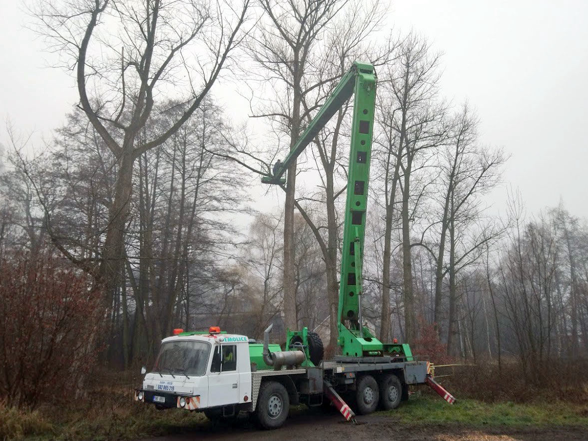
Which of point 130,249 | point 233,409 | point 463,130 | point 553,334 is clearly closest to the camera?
point 233,409

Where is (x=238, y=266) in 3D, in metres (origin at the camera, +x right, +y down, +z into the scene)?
(-3.74, 3.07, 32.16)

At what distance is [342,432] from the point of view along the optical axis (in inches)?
383

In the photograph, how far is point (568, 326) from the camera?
40881mm

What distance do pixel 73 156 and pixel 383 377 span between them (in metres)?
19.0

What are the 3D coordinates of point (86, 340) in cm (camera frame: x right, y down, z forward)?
(-461, 267, 1065)

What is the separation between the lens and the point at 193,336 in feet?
32.1

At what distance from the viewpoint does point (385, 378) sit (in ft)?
41.2

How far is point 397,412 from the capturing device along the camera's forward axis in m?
12.0

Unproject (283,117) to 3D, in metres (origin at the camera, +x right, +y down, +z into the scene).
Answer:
(-0.45, -4.41, 20.62)

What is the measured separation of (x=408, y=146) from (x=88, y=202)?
54.5 feet

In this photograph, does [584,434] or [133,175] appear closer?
[584,434]

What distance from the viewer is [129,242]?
16664 millimetres

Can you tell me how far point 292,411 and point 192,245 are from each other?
1517cm

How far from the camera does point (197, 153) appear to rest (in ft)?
92.4

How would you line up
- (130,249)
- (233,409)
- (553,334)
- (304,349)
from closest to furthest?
(233,409)
(304,349)
(130,249)
(553,334)

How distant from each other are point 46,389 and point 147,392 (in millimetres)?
2221

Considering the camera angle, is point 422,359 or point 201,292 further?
point 201,292

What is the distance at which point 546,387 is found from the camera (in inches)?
564

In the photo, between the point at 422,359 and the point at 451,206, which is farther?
the point at 451,206

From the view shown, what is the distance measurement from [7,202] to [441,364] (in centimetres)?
2420

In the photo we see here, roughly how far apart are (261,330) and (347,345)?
578 inches

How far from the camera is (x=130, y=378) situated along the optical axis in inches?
708
